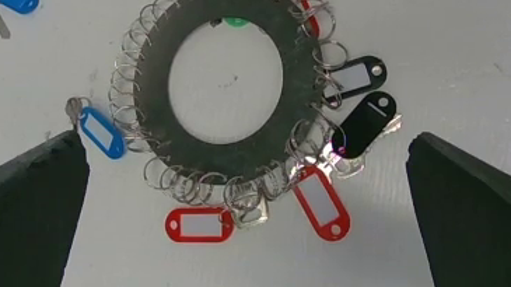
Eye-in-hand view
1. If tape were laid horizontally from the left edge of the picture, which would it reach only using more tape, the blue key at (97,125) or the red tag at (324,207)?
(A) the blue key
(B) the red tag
B
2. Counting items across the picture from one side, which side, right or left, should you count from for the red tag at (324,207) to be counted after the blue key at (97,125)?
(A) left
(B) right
A
